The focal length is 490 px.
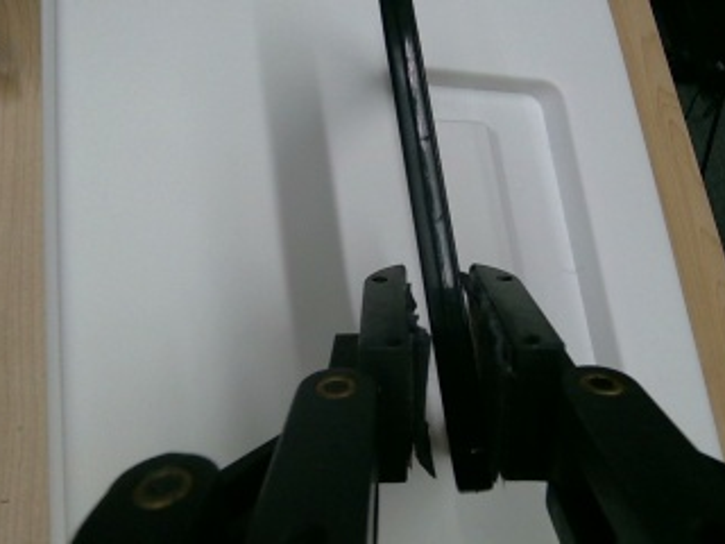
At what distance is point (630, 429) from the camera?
60 mm

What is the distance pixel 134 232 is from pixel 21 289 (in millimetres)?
70

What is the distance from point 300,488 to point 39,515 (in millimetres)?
220

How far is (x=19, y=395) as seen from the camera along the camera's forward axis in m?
0.222

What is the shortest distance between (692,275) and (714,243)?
43 millimetres

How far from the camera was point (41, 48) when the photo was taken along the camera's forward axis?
10.15 inches

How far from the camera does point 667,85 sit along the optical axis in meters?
0.400

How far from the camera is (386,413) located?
3.00 inches

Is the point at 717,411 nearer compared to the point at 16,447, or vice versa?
the point at 16,447

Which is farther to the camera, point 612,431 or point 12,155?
point 12,155

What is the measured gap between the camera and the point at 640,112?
38.1 cm

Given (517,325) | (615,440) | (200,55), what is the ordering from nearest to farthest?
(615,440) → (517,325) → (200,55)

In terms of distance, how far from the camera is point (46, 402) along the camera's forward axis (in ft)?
0.736

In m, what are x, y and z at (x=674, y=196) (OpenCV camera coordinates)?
(0.247, -0.060, 0.373)

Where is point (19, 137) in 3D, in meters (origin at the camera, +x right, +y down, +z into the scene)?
(-0.164, -0.065, 0.246)

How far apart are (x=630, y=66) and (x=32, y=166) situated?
1.386 feet

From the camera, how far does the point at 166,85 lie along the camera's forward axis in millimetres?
223
